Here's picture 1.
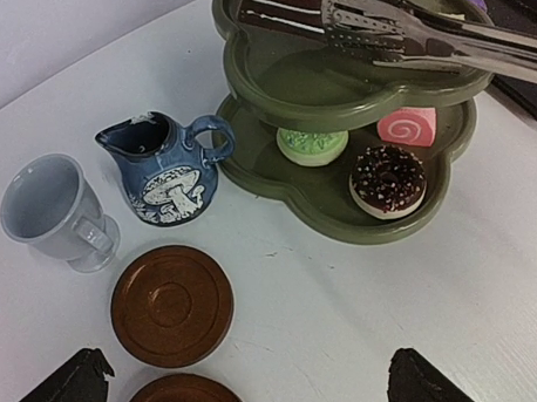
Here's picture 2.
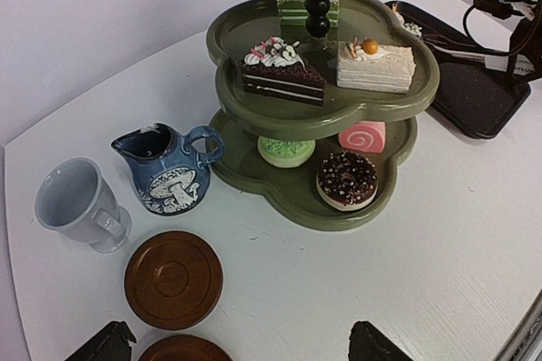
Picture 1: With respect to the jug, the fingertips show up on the right side of the frame.
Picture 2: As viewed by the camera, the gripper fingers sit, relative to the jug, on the right.
